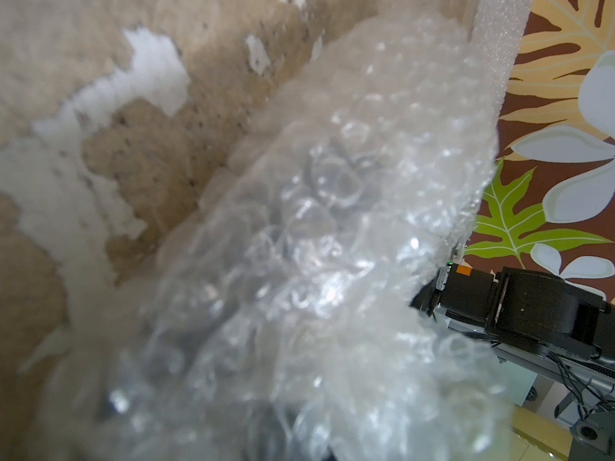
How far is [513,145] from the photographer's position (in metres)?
0.558

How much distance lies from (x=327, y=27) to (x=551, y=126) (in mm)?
629

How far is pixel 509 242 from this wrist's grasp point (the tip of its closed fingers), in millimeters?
703

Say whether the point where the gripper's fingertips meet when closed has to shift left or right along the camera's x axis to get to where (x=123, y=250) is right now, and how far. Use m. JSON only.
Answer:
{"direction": "left", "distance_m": 0.036}

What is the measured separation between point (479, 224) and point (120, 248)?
0.733 metres

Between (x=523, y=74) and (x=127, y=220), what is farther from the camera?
(x=523, y=74)

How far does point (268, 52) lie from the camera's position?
81mm

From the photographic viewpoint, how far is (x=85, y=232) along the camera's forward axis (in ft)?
0.171

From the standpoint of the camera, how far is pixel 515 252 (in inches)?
24.84

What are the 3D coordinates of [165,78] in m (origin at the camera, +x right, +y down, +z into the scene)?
(-0.034, -0.034, 0.058)

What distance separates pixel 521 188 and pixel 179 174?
27.57 inches

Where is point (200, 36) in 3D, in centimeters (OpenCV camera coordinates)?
(-2.7, -4.6, 6.2)

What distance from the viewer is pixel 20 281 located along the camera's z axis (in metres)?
0.045

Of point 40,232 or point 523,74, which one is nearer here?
point 40,232

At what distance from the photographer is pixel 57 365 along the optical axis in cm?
5.4

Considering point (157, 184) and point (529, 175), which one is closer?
point (157, 184)

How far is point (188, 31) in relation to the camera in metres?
0.060

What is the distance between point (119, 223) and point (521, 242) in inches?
29.79

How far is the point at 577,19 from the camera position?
1.524 feet

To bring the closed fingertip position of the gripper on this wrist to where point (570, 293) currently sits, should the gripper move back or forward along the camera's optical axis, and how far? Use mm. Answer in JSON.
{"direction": "forward", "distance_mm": 226}

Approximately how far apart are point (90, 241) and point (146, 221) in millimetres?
12

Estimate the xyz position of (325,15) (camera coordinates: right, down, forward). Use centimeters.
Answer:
(0.6, -7.5, 9.7)

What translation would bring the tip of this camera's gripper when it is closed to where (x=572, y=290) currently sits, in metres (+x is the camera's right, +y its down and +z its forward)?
(0.308, 0.014, 0.228)

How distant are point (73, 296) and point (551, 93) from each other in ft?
2.357

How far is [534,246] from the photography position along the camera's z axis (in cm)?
60.7
